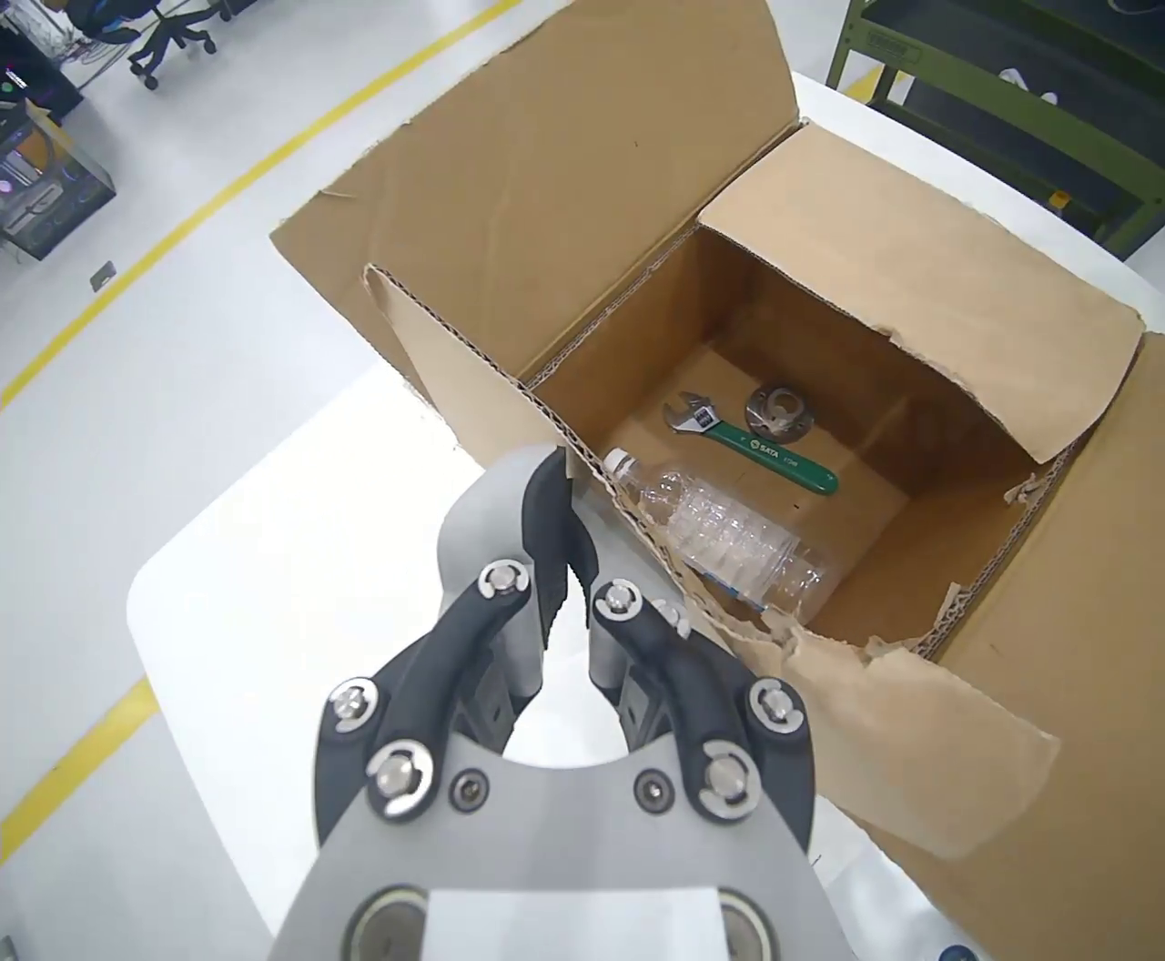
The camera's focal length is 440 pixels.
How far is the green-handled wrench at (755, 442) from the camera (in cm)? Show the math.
Physical span ≈ 13.7 cm
Edge pixels: (682, 410), (837, 478)
Apparent span = sqrt((837 - 682)^2 + (478 - 410)^2) = 169 px
Depth = focal length * physical span / apparent span = 440 * 13.7 / 169 = 35.7 cm
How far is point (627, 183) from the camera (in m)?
0.232
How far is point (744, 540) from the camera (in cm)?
31.9
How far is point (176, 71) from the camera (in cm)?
205.0
